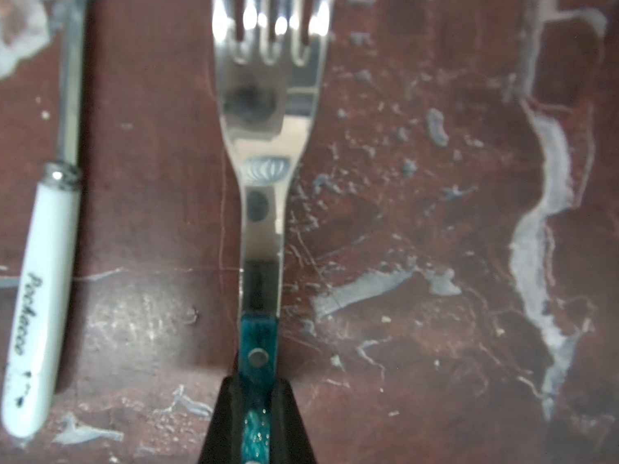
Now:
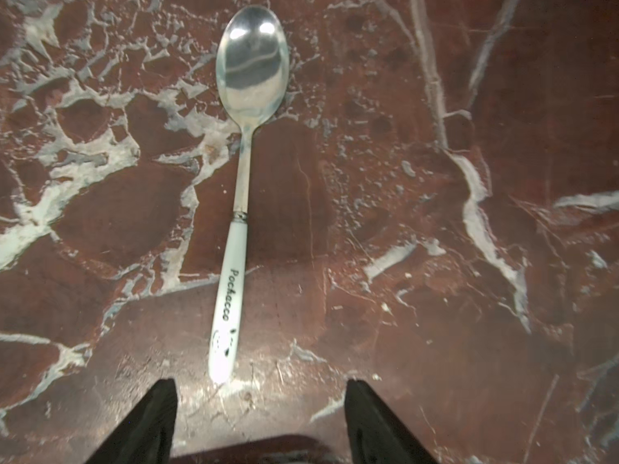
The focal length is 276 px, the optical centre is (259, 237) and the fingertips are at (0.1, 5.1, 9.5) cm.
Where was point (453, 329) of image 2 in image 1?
[435, 401]
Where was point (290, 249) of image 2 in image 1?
[180, 248]
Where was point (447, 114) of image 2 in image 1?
[557, 15]
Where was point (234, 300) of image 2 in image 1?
[34, 324]
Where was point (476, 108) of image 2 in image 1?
out of view
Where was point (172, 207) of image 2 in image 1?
out of view
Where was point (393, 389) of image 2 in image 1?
[325, 462]
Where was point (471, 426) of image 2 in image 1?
out of view
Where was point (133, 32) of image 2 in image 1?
out of view
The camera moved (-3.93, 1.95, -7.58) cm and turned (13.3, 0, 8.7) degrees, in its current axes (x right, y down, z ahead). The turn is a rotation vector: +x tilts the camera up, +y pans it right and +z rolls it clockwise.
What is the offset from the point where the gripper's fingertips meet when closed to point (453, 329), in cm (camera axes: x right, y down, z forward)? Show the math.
Same point in image 1: (435, 401)
Lens distortion: small
Without the rotation = (435, 401) rotated by (-13.3, 0, -8.7) degrees = (499, 466)
Shift in y = 466 - 329 = 137 px
Pixels from centre = 466 - 237 = 229 px
Depth = (focal length · move down - pixels from centre · move ahead) / shift = (276 · 1.95 - 229 · (-7.58)) / 137 = (538.2 - (-1735.82)) / 137 = 2274.02 / 137 = 16.6 cm
Right of the camera ≈ 11.7 cm
Down from the camera ≈ 5.2 cm
From the fingertips = (right, down, depth) - fingertips = (11.7, 5.2, 16.6) - (0.1, 5.1, 9.5) = (11.6, 0.1, 7.1) cm
Is that point where the fingertips would close? no
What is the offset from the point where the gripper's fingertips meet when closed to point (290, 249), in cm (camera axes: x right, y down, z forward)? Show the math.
Same point in image 1: (180, 248)
Lens distortion: small
Without the rotation = (180, 248) rotated by (-13.3, 0, -8.7) degrees = (184, 326)
Shift in x = 184 - 290 = -106 px
Pixels from centre = 184 - 259 = -75 px
Depth = (focal length · move right - pixels from centre · move ahead) / shift = (276 · (-3.93) - (-75) · (-7.58)) / (-106) = (-1084.68 - 568.5) / (-106) = -1653.18 / (-106) = 15.6 cm
Right of the camera = (x - centre x) · depth / focal length = (290 - 259) · 15.6 / 276 = 1.8 cm
Down from the camera = (y - centre y) · depth / focal length = (249 - 237) · 15.6 / 276 = 0.7 cm
From the fingertips = (right, down, depth) - fingertips = (1.8, 0.7, 15.6) - (0.1, 5.1, 9.5) = (1.7, -4.4, 6.1) cm
Is that point where the fingertips would close? no
